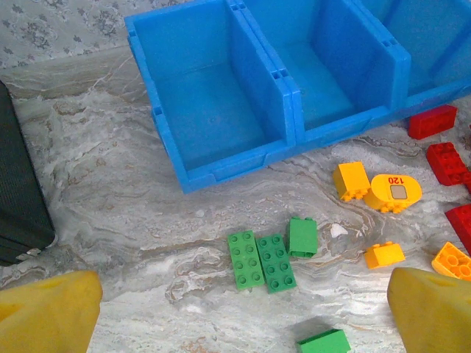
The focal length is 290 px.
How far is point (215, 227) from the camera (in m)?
0.374
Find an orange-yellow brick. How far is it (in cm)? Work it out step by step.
Location: (383, 255)
Edges: (365, 260), (400, 248)
Span in pixels = sqrt((400 - 365)**2 + (260 - 248)**2) = 37 px
Physical span ~ 4.2 cm
Depth = focal length * physical span / span in pixels = 290 * 4.2 / 37 = 32.9 cm
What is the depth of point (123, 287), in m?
0.342
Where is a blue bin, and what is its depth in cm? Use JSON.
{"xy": [221, 103], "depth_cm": 45.8}
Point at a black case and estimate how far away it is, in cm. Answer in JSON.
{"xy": [26, 228], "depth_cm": 30.3}
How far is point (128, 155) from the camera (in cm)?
42.1
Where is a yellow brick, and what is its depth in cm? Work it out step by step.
Location: (350, 178)
Edges: (335, 184), (367, 178)
Span in pixels = sqrt((367 - 335)**2 + (184 - 178)**2) = 33 px
Physical span ~ 4.1 cm
Depth = focal length * physical span / span in pixels = 290 * 4.1 / 33 = 36.0 cm
